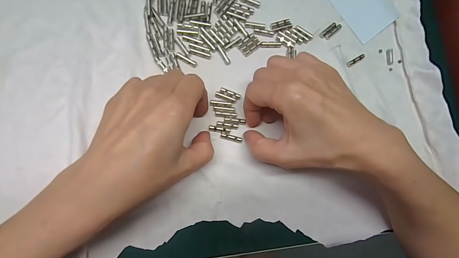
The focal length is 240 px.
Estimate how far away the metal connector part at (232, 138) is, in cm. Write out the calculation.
Opposite edges: (220, 134), (242, 140)
True span ≈ 2.1 cm
Span in the image = √((242 - 220)² + (140 - 134)²) = 23 px
Depth = focal length · true span / span in the image = 240 · 2.1 / 23 = 21.9 cm
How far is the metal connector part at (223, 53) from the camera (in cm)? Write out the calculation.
Opposite edges: (216, 44), (229, 64)
True span ≈ 2.3 cm
Span in the image = √((229 - 216)² + (64 - 44)²) = 24 px
Depth = focal length · true span / span in the image = 240 · 2.3 / 24 = 23.0 cm
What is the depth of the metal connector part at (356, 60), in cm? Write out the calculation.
Opposite edges: (346, 65), (364, 55)
True span ≈ 2.2 cm
Span in the image = √((364 - 346)² + (65 - 55)²) = 21 px
Depth = focal length · true span / span in the image = 240 · 2.2 / 21 = 25.1 cm
